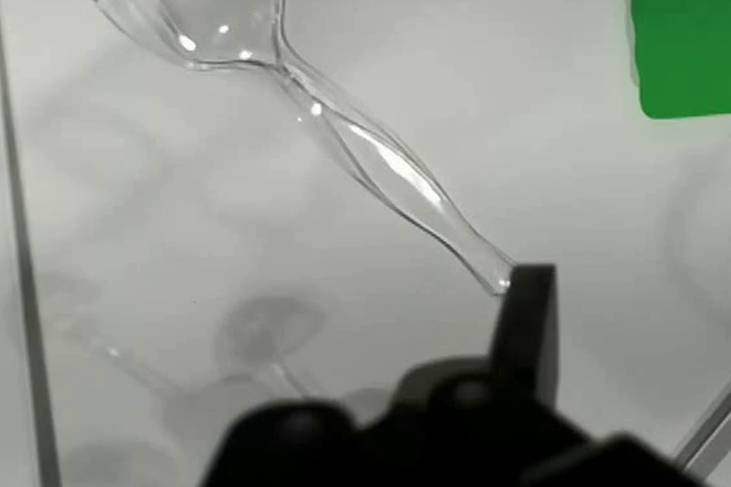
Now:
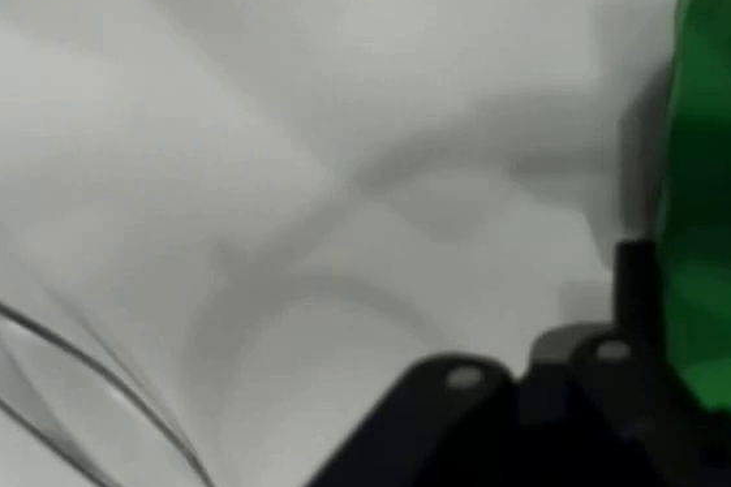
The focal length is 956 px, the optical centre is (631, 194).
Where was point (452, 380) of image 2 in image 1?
on the gripper
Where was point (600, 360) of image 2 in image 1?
on the gripper
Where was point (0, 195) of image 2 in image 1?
[336, 74]
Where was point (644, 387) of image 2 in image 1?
on the gripper
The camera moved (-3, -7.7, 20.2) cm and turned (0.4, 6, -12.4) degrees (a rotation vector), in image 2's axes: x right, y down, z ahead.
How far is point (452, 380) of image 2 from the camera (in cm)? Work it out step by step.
Match in image 1: it moves with the camera, so can't triangulate
Depth by eye ≈ 11.5 cm
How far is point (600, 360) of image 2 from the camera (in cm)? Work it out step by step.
Match in image 1: it moves with the camera, so can't triangulate
Depth by eye ≈ 12.2 cm
